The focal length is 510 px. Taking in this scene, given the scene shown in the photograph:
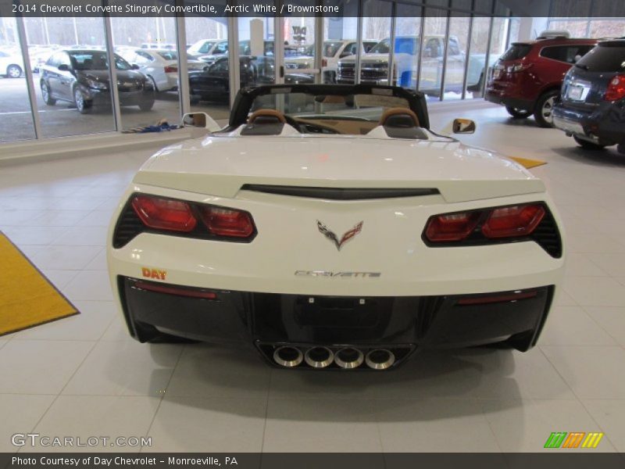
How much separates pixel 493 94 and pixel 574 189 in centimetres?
510

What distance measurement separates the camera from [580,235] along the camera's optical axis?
3.92 meters

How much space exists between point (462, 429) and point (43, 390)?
1.51 meters

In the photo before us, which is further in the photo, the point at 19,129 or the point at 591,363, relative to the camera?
the point at 19,129

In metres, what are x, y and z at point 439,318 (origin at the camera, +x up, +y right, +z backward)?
(-0.25, 0.38, -1.55)

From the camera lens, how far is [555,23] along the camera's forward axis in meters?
17.1

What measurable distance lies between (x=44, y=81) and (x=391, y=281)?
10638 mm

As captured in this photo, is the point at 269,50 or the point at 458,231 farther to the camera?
the point at 269,50

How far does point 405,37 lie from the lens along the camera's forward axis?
1269 cm

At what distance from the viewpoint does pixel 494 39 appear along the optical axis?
15312 millimetres

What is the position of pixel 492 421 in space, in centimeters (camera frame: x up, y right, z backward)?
(-65, 62, -178)

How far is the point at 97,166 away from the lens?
6.21 meters

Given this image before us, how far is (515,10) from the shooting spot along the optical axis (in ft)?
50.5

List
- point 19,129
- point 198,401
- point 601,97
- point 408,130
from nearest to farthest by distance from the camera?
1. point 198,401
2. point 408,130
3. point 601,97
4. point 19,129

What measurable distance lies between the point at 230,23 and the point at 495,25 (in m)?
9.53

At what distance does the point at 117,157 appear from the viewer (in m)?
6.88

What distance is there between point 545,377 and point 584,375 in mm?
167

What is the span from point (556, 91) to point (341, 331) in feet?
30.4

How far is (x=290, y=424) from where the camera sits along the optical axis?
5.71ft

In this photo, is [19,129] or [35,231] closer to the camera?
[35,231]

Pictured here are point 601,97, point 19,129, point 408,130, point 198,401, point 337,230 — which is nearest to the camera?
point 337,230

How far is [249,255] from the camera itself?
1507 mm

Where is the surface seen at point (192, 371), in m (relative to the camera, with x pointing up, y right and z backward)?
(-0.54, -0.47, -2.03)
